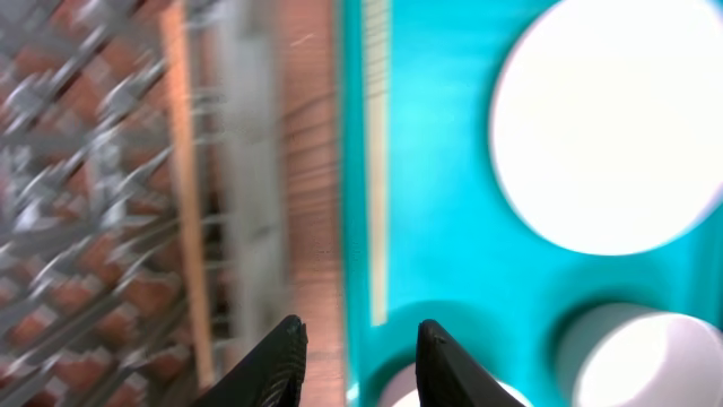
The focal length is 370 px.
Prompt: Tell me the distance between point (661, 289) and point (102, 19).
Options: 45.2 centimetres | 21.6 centimetres
Response: 45.2 centimetres

Prompt: Please report the distance between the lens and point (345, 130).
Options: 13.2 centimetres | 25.3 centimetres
Response: 25.3 centimetres

Prompt: In the actual world, point (345, 130) is how far from point (511, 92)?
Options: 5.5 centimetres | 11.6 centimetres | 1.2 centimetres | 2.6 centimetres
Response: 11.6 centimetres

Prompt: Please tell me whether point (102, 19) or point (661, 289) is farther from the camera.
Options: point (661, 289) | point (102, 19)
Response: point (661, 289)

Prompt: Along the viewing direction, how far away is point (612, 384)?
Options: 48.5 centimetres | 76.5 centimetres | 19.5 centimetres | 30.8 centimetres
Response: 30.8 centimetres

Prompt: Tell me how far into the scene point (219, 346) sits, measured from the camera.
Options: 26.2 centimetres | 41.9 centimetres
Response: 26.2 centimetres

